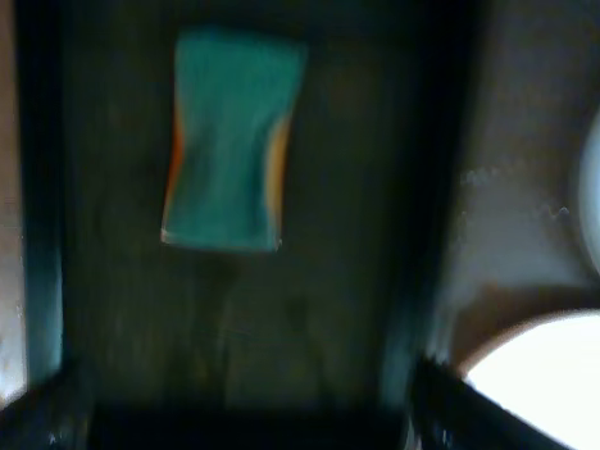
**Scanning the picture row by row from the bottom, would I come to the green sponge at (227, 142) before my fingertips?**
no

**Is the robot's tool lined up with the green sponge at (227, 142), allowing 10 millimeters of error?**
no

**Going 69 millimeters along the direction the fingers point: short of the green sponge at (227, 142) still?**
yes

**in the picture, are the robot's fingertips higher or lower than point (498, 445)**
higher

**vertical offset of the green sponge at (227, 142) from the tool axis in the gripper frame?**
up 20 millimeters

